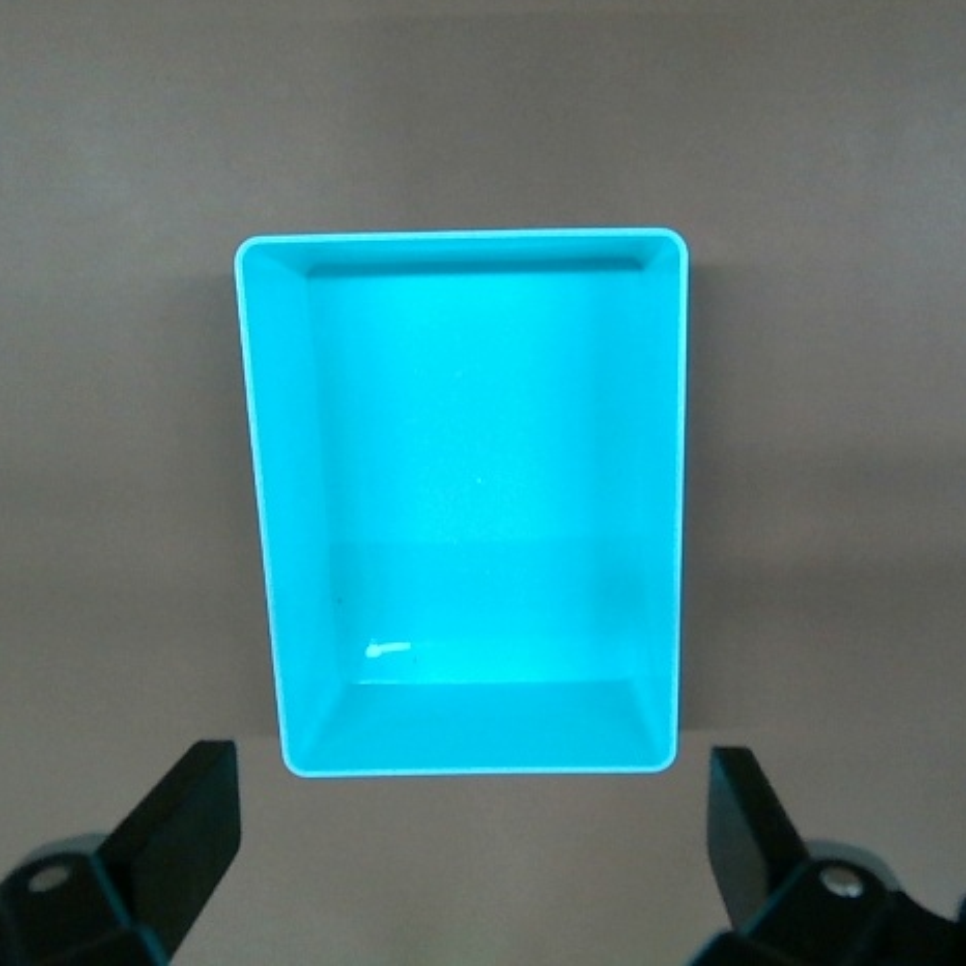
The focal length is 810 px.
How far to the left or right of where the gripper is pointing is the turquoise bin at (467, 396)? Tell me briefly.
Estimate: 2.9 cm left.
if the hand moves 20 cm straight ahead, does it still fall short of the turquoise bin at (467, 396)
(Y/N)
Y
